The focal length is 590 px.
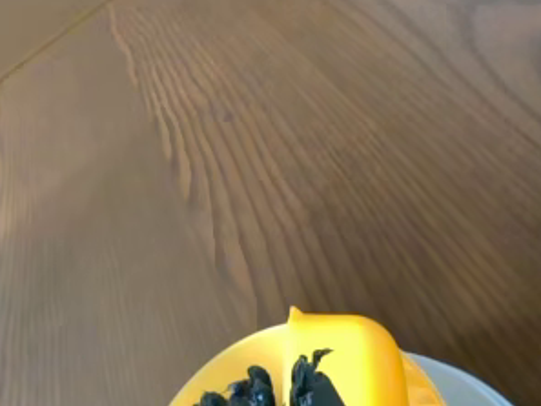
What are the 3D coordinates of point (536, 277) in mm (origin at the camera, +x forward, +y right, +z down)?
(275, 124, 35)

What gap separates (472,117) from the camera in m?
0.360

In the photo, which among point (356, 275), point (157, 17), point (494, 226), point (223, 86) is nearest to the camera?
point (494, 226)

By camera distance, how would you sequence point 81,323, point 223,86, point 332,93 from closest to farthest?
point 81,323
point 332,93
point 223,86

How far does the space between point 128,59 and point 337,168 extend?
1.233 ft

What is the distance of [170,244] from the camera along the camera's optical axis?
1.391 feet

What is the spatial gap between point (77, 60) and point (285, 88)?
38.8 cm

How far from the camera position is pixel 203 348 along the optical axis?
0.346m

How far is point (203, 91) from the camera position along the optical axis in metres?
0.542

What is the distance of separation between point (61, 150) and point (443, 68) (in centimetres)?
39.3

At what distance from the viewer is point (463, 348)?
27.0 centimetres

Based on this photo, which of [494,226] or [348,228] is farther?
[348,228]

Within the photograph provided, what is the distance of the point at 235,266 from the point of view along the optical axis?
376mm

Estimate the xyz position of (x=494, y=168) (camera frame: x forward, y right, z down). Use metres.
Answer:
(0.328, 0.124, -0.019)

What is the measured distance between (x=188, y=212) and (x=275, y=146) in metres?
0.080

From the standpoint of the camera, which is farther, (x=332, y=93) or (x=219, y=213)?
(x=332, y=93)

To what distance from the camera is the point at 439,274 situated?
0.990ft

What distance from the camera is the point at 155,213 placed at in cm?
45.5

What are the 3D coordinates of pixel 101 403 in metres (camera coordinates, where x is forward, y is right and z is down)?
(0.358, -0.104, 0.123)

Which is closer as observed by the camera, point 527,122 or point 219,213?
point 527,122

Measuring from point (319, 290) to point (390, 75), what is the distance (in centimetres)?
17.8

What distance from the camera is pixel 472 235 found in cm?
30.7

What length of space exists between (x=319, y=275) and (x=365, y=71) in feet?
0.585
